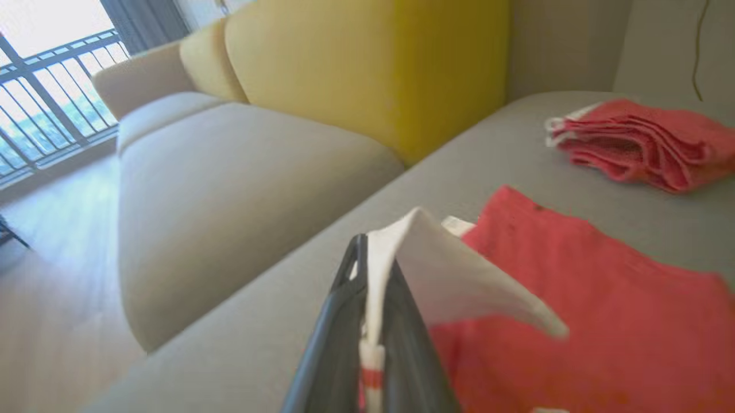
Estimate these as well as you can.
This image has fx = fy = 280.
Checking: how far is pixel (x=436, y=53) from my camera right now, in inches? Just the number.
Answer: 20.4
What's the camera depth reading for pixel (x=403, y=78), in inches? Just the number.
Answer: 21.2
Need to know the nearer one: pixel (x=620, y=194) or pixel (x=426, y=62).
Answer: pixel (x=620, y=194)
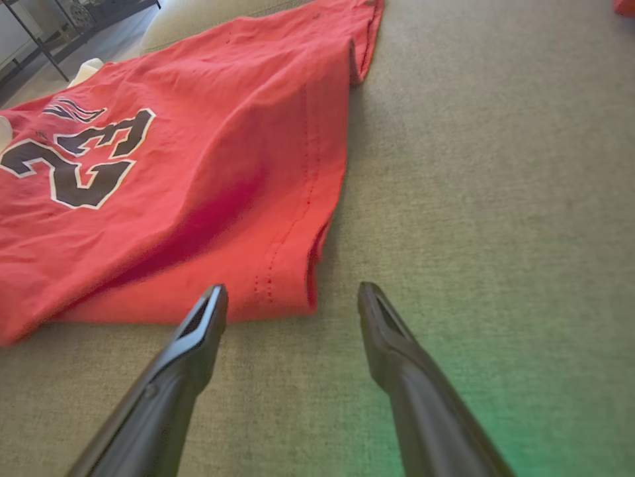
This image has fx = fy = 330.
Checking: how far is pixel (x=400, y=135) from my camera right now, in inches? Just the number.
Answer: 6.8
What's the camera depth reading for pixel (x=315, y=223), in inches? Just the number.
Answer: 5.4
